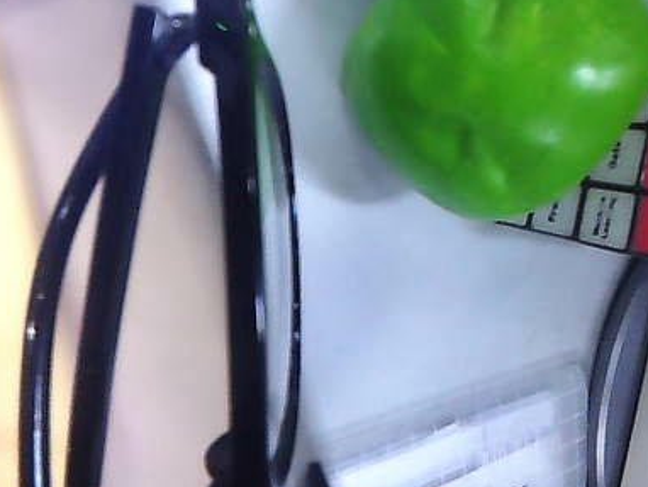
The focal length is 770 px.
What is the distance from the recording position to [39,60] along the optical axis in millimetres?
181

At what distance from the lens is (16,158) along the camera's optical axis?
0.592ft

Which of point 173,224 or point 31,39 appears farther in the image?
point 173,224

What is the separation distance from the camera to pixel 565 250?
0.299m

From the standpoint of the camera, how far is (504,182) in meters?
0.188

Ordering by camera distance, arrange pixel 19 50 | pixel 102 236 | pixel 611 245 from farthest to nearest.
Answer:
pixel 611 245 → pixel 19 50 → pixel 102 236

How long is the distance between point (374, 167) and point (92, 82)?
91mm

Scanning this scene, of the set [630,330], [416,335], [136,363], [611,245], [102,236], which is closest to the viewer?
[102,236]

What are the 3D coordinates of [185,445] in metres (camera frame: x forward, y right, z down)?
(0.218, -0.038, 0.055)

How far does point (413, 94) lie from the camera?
0.604 feet

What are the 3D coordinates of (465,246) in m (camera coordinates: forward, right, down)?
(0.269, 0.049, 0.001)

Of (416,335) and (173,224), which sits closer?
(173,224)

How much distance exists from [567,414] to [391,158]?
0.500 feet

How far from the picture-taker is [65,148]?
0.188 m

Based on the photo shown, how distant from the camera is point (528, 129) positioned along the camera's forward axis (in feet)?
0.583

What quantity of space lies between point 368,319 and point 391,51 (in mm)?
95

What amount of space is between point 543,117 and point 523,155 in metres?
0.010

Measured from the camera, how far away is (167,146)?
7.95 inches

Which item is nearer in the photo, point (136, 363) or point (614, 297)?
point (136, 363)

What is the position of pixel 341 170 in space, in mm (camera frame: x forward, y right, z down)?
(235, 5, -22)

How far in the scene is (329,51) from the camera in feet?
0.742

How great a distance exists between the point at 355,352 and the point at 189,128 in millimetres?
91

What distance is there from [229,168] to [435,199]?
13.3 cm
